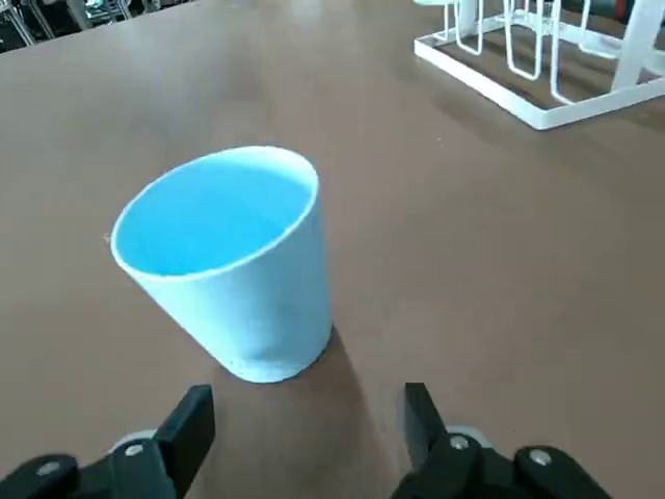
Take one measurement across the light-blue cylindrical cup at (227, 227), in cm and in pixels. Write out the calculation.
Actual size: about 9.5 cm
Edge pixels: (170, 171), (330, 328)
Size in the image = sqrt((330 - 170)^2 + (328 - 171)^2) = 224 px
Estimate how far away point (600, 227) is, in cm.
21.4
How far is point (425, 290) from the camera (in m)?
0.204
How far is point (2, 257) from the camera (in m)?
0.297
